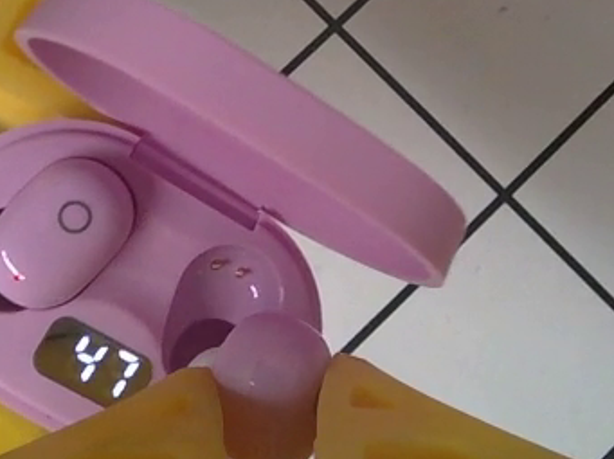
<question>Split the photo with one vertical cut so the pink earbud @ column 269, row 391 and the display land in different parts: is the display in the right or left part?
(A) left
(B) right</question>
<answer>A</answer>
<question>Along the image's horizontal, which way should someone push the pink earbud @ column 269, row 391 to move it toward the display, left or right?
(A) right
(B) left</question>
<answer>B</answer>
